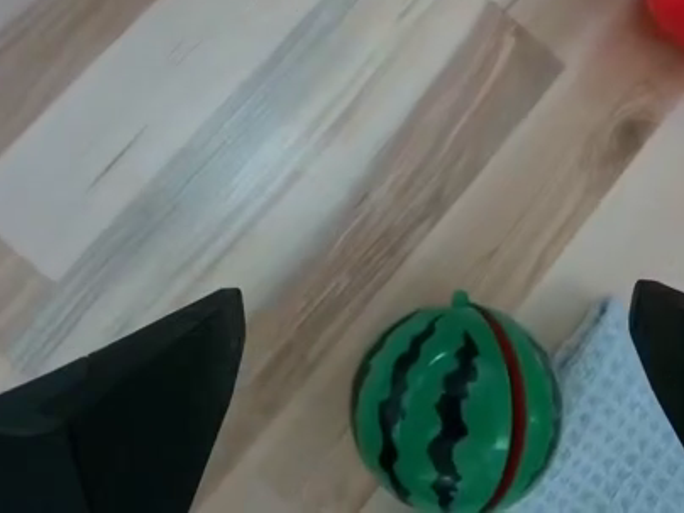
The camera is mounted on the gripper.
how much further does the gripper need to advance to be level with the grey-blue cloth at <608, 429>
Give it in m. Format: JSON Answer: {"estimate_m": 0.065}
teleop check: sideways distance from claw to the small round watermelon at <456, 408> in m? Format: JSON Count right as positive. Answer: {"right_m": 0.010}
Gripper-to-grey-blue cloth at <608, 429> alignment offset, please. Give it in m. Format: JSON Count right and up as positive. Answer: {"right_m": 0.072, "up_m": -0.087}
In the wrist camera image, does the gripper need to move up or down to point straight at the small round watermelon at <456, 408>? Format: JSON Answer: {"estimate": "down"}
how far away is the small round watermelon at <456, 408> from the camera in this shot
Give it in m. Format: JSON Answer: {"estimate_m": 0.153}
